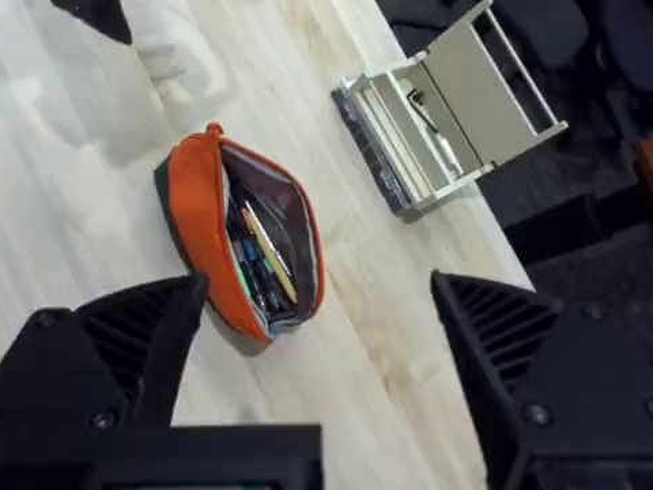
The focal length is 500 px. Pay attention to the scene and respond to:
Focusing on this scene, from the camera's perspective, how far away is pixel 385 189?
0.664 metres

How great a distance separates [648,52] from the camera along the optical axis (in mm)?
2224

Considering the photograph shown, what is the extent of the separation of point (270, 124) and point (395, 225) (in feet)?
0.684

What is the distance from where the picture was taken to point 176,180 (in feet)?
1.618

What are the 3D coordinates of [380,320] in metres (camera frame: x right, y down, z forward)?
(0.065, 0.092, 0.608)

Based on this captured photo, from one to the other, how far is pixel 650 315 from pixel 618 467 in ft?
8.923

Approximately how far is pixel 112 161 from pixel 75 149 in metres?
0.036

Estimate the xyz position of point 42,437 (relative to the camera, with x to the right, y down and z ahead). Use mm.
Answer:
(-59, 40, 103)

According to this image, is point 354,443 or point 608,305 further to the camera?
point 608,305

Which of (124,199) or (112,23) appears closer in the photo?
(112,23)

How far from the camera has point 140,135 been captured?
53.4 centimetres

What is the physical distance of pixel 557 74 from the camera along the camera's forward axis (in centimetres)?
259.5

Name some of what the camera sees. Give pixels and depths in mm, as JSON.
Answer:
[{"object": "bag", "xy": [244, 252], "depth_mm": 511}]

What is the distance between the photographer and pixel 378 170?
66.0cm

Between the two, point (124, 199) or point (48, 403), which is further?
point (124, 199)

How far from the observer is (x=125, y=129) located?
52.8 cm

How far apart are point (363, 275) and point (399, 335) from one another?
8.5 cm

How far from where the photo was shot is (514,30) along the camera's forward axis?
6.040 ft
